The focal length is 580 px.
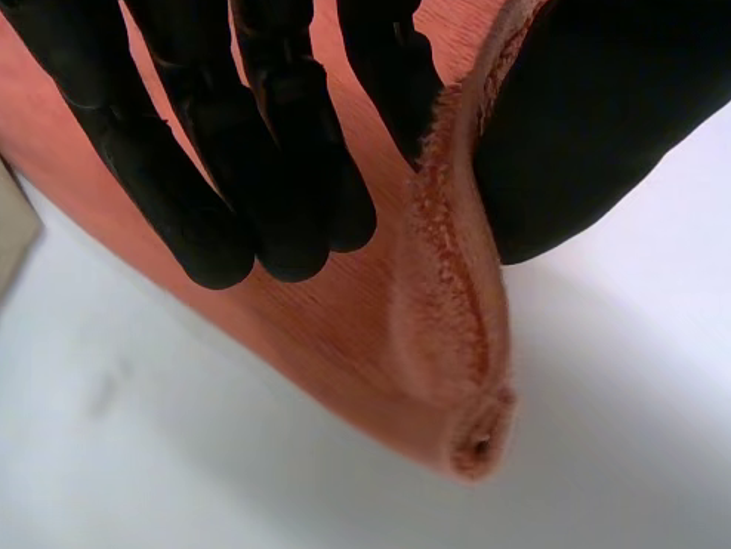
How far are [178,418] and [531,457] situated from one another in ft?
0.493

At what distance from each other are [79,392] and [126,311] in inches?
1.69

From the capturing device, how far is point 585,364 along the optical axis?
23.0 cm

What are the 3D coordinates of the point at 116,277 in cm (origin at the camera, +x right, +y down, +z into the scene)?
(-11.9, 0.2, 27.5)

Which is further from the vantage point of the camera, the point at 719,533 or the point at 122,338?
the point at 122,338

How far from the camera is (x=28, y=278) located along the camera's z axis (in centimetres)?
28.3

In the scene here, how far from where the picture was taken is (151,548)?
0.789 ft

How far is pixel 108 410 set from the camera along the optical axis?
26.0 cm

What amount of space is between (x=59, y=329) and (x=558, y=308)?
228 mm

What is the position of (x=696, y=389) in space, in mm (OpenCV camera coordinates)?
(127, 44, 222)

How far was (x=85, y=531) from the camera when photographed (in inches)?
9.73

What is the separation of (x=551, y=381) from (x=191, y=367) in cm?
15.4

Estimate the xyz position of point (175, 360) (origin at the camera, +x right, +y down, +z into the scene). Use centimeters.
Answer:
(-8.6, 3.9, 26.0)

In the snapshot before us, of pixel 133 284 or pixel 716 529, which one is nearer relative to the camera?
pixel 716 529

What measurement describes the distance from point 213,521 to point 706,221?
238mm

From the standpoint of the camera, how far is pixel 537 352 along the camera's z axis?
0.769 ft

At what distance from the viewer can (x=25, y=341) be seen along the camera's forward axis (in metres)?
0.275

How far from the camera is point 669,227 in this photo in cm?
23.9

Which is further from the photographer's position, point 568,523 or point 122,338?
point 122,338

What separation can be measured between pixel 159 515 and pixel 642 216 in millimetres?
239

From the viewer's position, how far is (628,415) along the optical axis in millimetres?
223
